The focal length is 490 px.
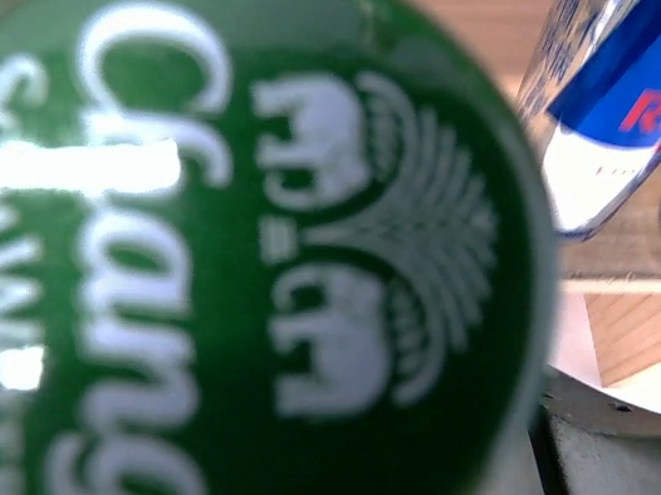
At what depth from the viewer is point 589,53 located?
134 mm

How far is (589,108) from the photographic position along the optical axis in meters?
0.142

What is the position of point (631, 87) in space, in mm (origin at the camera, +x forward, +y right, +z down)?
(128, 81, -43)

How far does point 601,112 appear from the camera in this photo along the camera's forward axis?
13.9cm

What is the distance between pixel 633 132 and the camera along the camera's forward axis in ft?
0.454

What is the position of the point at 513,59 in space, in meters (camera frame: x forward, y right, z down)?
(0.255, 0.097, -0.099)

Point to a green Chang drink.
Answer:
[256,278]

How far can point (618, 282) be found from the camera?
0.616 feet

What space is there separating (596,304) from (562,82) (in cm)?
28.6

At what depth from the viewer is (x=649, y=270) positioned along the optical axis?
18.7 centimetres

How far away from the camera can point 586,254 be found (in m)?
0.192

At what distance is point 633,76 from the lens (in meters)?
0.126

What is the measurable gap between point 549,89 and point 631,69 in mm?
31
